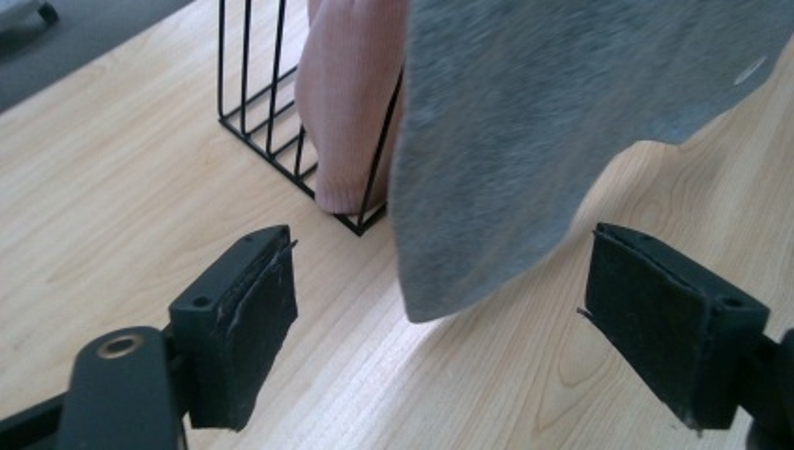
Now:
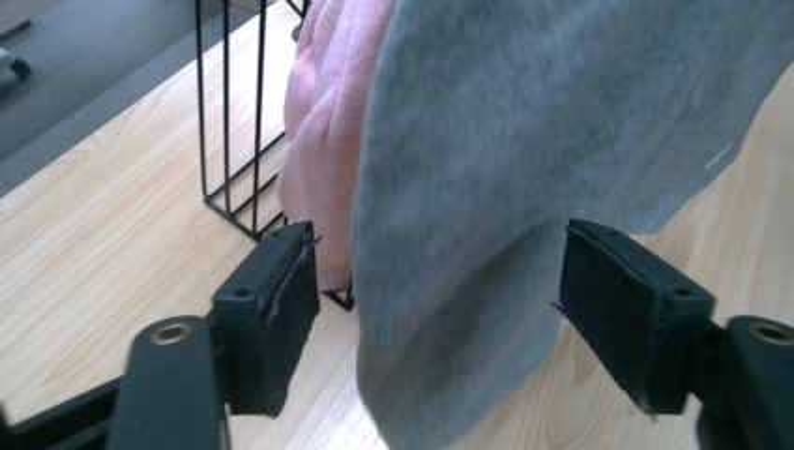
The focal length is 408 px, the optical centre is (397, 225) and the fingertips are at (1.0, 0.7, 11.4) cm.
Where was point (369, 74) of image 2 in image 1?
out of view
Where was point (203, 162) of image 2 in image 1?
[220, 84]
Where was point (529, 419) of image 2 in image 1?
[541, 353]
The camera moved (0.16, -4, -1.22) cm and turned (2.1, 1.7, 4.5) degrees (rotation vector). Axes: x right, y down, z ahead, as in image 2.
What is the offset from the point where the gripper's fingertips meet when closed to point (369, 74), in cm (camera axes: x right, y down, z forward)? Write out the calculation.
Same point in image 1: out of view, so can't triangulate
Depth by eye ≈ 15.5 cm
Right of the camera = (x − centre x) × depth / focal length = (369 − 397) × 15.5 / 408 = -1.1 cm
Down from the camera = (y − centre y) × depth / focal length = (74 − 225) × 15.5 / 408 = -5.7 cm
From the fingertips = (right, down, depth) − fingertips = (-1.1, -5.7, 15.5) − (1.0, 0.7, 11.4) = (-2.1, -6.4, 4.1) cm
Between the fingers? no
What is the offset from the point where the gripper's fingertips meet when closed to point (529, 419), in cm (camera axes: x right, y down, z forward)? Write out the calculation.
Same point in image 1: (541, 353)
Lens distortion: small
With the camera's turn undone = (541, 353) rotated by (-2.1, -1.7, -4.5) degrees = (539, 357)
Parallax in y = 357 − 419 = -62 px
Pixels from centre = 357 − 225 = 132 px
Depth = (focal length × move down − pixels from centre × move ahead) / parallax = (408 × (-4) − 132 × (-1.22)) / (-62) = (-1632 − (-161.04)) / (-62) = -1470.96 / (-62) = 23.7 cm
Right of the camera = (x − centre x) × depth / focal length = (529 − 397) × 23.7 / 408 = 7.7 cm
Down from the camera = (y − centre y) × depth / focal length = (419 − 225) × 23.7 / 408 = 11.3 cm
From the fingertips = (right, down, depth) − fingertips = (7.7, 11.3, 23.7) − (1.0, 0.7, 11.4) = (6.7, 10.6, 12.3) cm
Between the fingers? no
